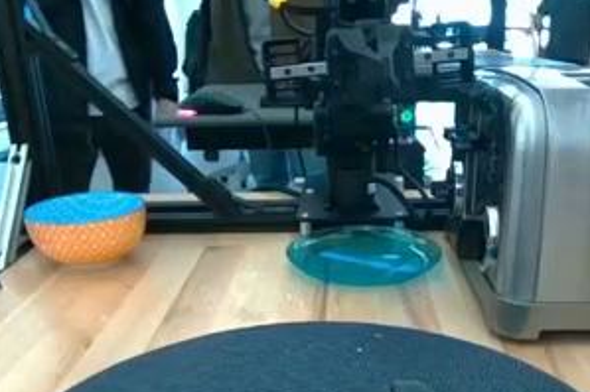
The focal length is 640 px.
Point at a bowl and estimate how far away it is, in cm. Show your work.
Location: (87, 227)
Edges: (26, 229), (143, 229)
Span in the image = 143 − 26 = 117 px
True span ≈ 11.2 cm
Depth = focal length × true span ÷ span in the image = 640 × 11.2 ÷ 117 = 61.3 cm
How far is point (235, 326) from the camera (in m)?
0.53
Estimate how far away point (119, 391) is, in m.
0.43
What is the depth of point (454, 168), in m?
0.65
